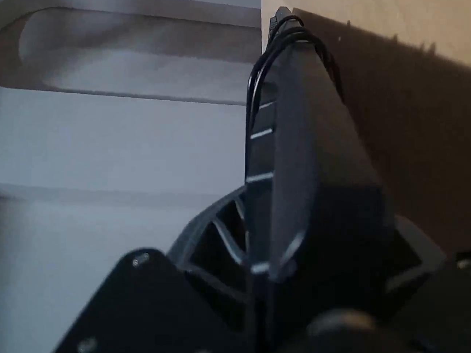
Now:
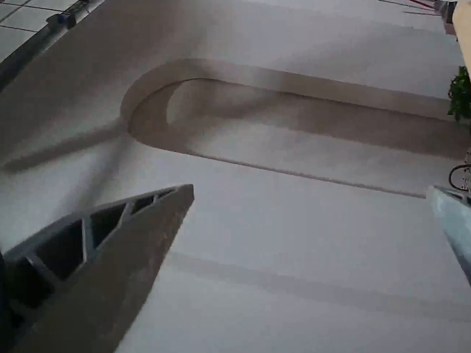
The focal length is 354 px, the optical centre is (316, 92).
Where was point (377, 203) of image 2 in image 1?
[238, 117]
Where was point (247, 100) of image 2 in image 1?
[103, 26]
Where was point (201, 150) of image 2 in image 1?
[58, 84]
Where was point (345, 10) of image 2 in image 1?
out of view
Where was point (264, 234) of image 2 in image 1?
[130, 158]
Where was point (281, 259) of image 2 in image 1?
[149, 179]
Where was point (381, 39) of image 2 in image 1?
out of view
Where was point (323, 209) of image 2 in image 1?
[186, 128]
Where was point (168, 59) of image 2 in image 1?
out of view
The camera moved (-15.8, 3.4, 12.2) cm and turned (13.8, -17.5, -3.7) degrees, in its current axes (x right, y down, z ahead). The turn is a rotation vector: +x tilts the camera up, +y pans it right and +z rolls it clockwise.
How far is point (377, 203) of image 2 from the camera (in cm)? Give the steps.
Same point in image 1: (238, 117)
Lens distortion: small
Without the rotation = (238, 117) rotated by (-13.8, 17.5, 3.7) degrees = (343, 203)
Disparity in x = 343 - 377 = -34 px
Pixels from centre = 343 - 316 = 27 px
Depth = (focal length * move right - pixels from centre * move ahead) / disparity = (354 * (-15.8) - 27 * 12.2) / (-34) = (-5593.2 - 329.4) / (-34) = -5922.6 / (-34) = 174.2 cm
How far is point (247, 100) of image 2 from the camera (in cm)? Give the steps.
Same point in image 1: (103, 26)
Lens distortion: too large to triangulate
Depth: about 241.0 cm
